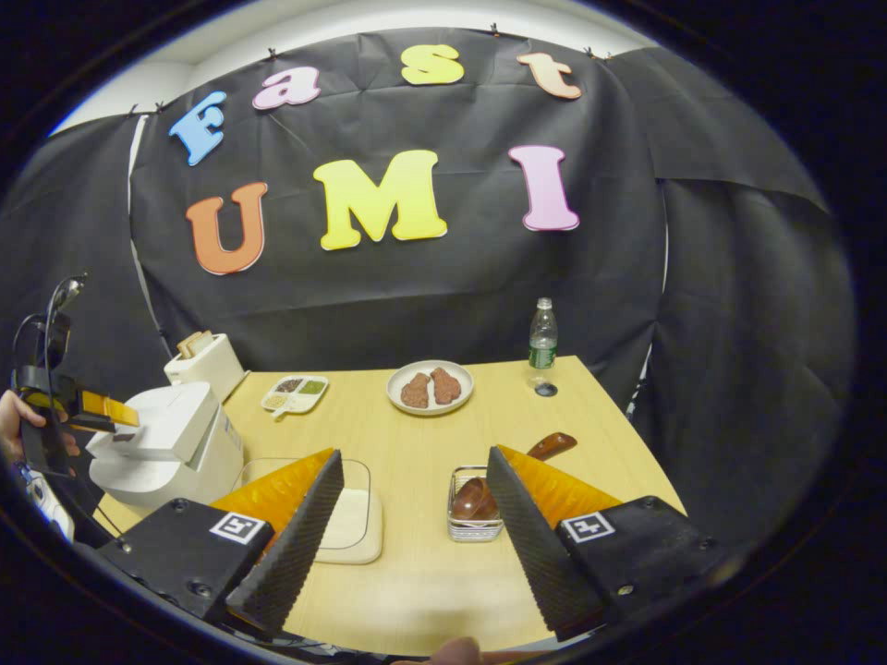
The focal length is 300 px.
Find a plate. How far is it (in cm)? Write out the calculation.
Position in the image: (424, 366)
Opposite edges: (386, 387), (473, 387)
Apparent size = 473 - 386 = 87 px
Real size ≈ 20.3 cm
Depth = focal length × real size / apparent size = 300 × 20.3 / 87 = 70.0 cm
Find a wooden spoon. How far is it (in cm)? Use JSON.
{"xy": [473, 504], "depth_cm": 29.7}
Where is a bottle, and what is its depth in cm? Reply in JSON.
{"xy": [543, 329], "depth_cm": 57.8}
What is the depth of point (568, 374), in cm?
65.2
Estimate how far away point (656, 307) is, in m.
0.759
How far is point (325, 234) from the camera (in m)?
0.777
